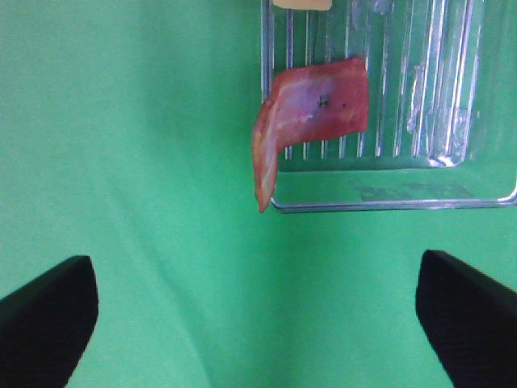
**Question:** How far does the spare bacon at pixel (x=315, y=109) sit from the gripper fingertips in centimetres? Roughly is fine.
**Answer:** ~14cm

